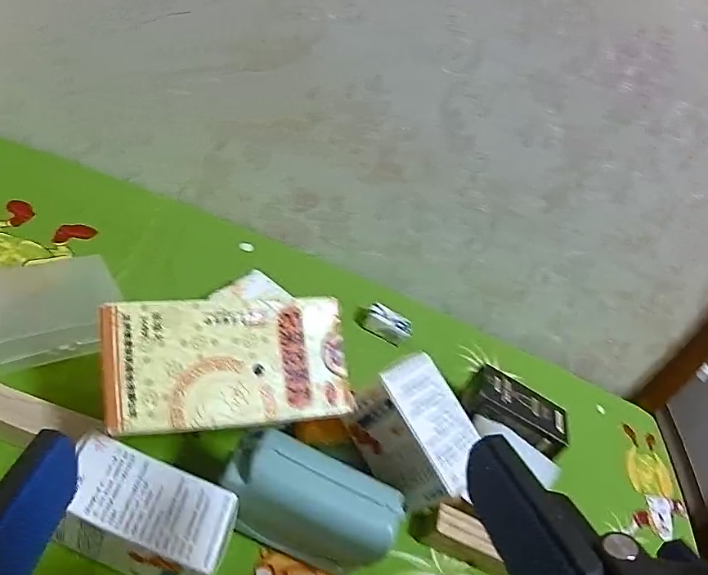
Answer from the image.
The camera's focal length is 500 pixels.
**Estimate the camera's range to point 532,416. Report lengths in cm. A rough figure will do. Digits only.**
33

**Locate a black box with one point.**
516,410

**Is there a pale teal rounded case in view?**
yes

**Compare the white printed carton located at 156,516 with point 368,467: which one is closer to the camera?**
white printed carton located at 156,516

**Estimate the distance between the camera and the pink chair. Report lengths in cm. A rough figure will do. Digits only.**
pink chair not visible

